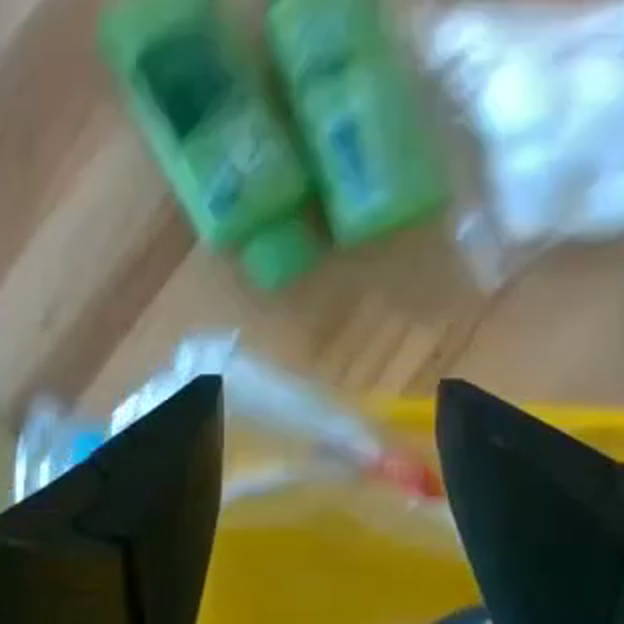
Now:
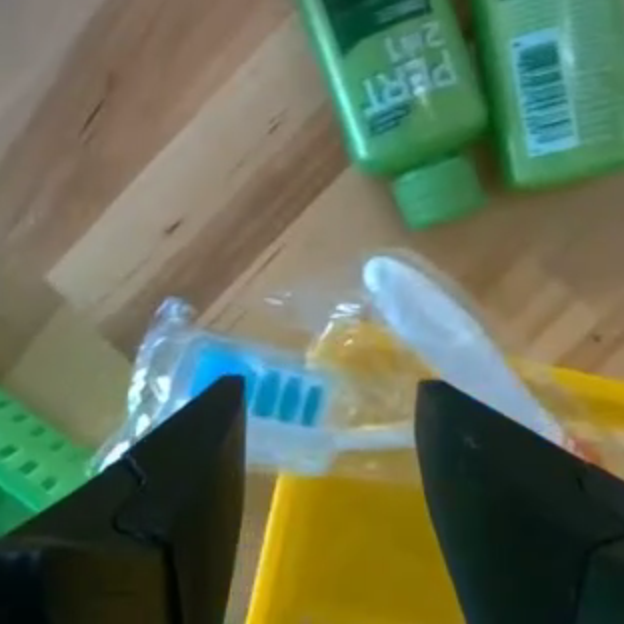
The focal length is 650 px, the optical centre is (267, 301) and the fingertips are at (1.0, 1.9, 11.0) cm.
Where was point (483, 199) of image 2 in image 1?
[319, 254]
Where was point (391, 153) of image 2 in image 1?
[232, 227]
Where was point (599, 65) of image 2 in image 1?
[393, 130]
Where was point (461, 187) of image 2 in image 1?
[299, 246]
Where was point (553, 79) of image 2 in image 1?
[359, 144]
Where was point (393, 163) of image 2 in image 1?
[235, 235]
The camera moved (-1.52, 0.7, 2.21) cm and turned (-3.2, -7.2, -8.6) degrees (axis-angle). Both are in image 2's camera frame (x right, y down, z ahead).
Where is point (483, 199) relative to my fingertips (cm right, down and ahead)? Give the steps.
In image 1: (319, 254)
Lens distortion: small
Corrected for the turn = (319, 254) rotated by (3.2, 7.2, 8.6) degrees = (412, 231)
Disparity in x = 412 - 483 = -71 px
Pixels from centre = 412 - 267 = 145 px
Depth = (focal length * move right - pixels from centre * move ahead) / disparity = (650 * (-1.52) - 145 * 2.21) / (-71) = (-988 - 320.45) / (-71) = -1308.45 / (-71) = 18.4 cm
Right of the camera = (x - centre x) * depth / focal length = (483 - 267) * 18.4 / 650 = 6.1 cm
Down from the camera = (y - centre y) * depth / focal length = (199 - 301) * 18.4 / 650 = -2.9 cm
From the fingertips = (right, down, depth) - fingertips = (6.1, -2.9, 18.4) - (1.0, 1.9, 11.0) = (5.1, -4.8, 7.4) cm
Would closing now pinch that exact spot? no
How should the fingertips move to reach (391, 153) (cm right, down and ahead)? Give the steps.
In image 1: (232, 227)
Lens distortion: small
Corrected for the turn = (232, 227) rotated by (3.2, 7.2, 8.6) degrees = (328, 192)
Disparity in x = 328 - 391 = -63 px
Pixels from centre = 328 - 267 = 61 px
Depth = (focal length * move right - pixels from centre * move ahead) / disparity = (650 * (-1.52) - 61 * 2.21) / (-63) = (-988 - 134.81) / (-63) = -1122.81 / (-63) = 17.8 cm
Right of the camera = (x - centre x) * depth / focal length = (391 - 267) * 17.8 / 650 = 3.4 cm
Down from the camera = (y - centre y) * depth / focal length = (153 - 301) * 17.8 / 650 = -4.1 cm
From the fingertips = (right, down, depth) - fingertips = (3.4, -4.1, 17.8) - (1.0, 1.9, 11.0) = (2.4, -6.0, 6.8) cm
Would closing now pinch that exact spot? no
